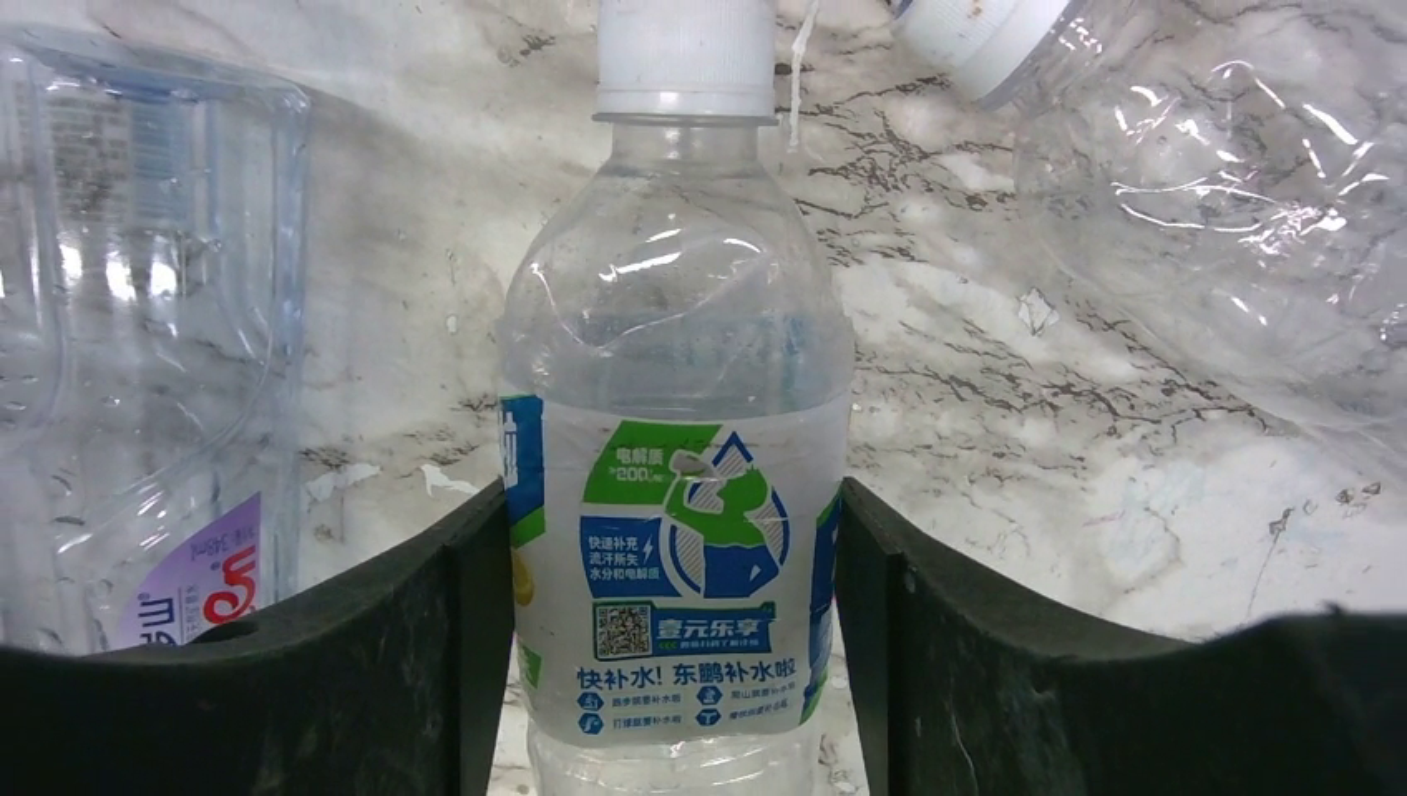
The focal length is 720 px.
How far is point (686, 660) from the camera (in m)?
0.122
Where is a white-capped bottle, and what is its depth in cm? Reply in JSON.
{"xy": [672, 415], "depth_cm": 11.1}
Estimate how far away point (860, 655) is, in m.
0.117
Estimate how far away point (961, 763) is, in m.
0.072
